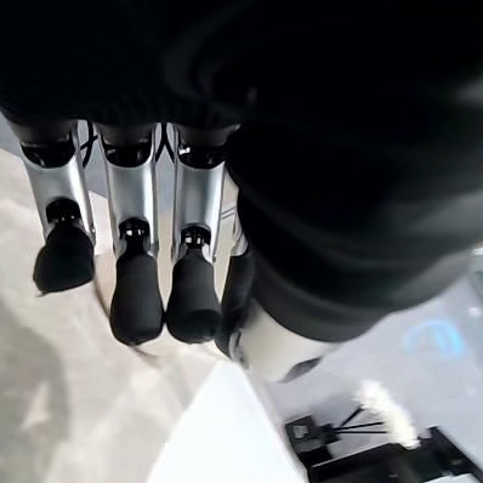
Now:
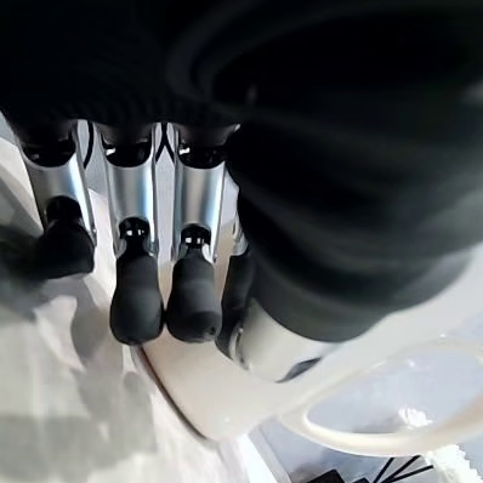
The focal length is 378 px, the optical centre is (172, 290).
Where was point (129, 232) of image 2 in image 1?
on the gripper
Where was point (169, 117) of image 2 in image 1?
on the gripper
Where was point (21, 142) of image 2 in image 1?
on the gripper
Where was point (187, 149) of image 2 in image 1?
on the gripper
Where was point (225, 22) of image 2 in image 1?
on the gripper
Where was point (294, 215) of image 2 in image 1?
on the gripper
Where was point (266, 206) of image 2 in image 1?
on the gripper
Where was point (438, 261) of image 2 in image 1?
on the gripper
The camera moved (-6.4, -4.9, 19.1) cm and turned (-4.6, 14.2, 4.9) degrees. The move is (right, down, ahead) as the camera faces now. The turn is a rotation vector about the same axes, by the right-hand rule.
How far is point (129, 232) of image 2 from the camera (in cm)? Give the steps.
Match in image 1: it moves with the camera, so can't triangulate
Depth ≈ 15.0 cm
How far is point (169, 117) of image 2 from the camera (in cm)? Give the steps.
Match in image 1: it moves with the camera, so can't triangulate
Depth ≈ 7.6 cm
